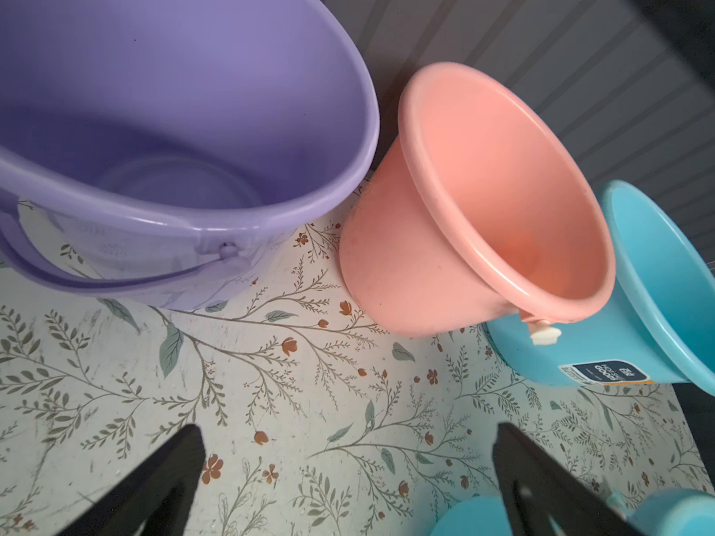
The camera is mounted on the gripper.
My fingers reach the purple bucket near <181, 123> once I move 150 millimeters to the left, 74 millimeters up and 237 millimeters forward.
Measured along the approach axis, the fingertips are short of the labelled blue bucket near <664, 333> by 132 millimeters.
To be in line with the labelled blue bucket near <664, 333>, the fingertips should slide 257 millimeters to the right.
